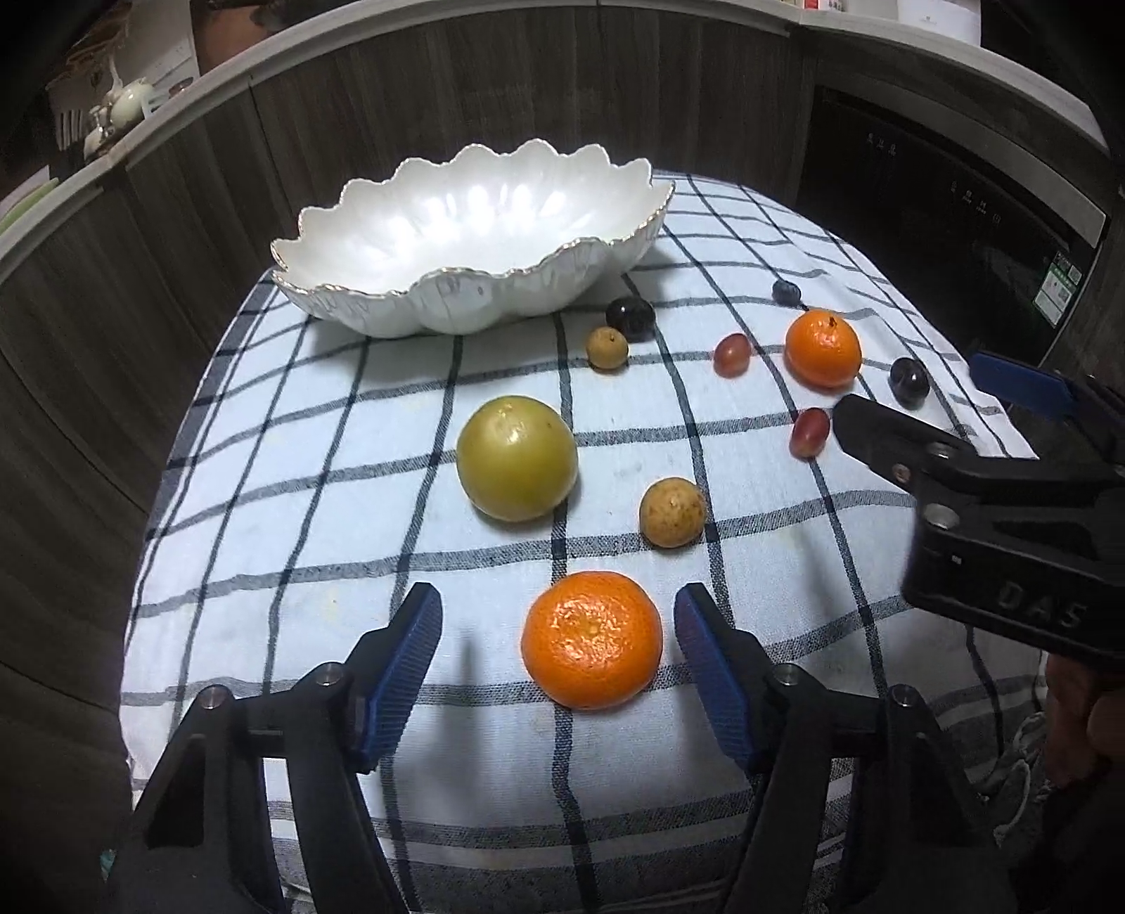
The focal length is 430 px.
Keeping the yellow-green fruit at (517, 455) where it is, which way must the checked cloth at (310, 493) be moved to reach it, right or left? Right
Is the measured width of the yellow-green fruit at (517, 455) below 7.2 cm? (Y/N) Y
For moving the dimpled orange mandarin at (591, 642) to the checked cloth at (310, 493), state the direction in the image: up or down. Up
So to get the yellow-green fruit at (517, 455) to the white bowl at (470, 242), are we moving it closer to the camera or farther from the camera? Farther
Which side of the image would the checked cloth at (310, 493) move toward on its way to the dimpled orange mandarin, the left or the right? Right
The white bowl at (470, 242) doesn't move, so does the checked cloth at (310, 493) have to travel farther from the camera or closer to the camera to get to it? Farther
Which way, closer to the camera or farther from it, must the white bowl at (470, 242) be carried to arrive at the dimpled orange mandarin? Closer
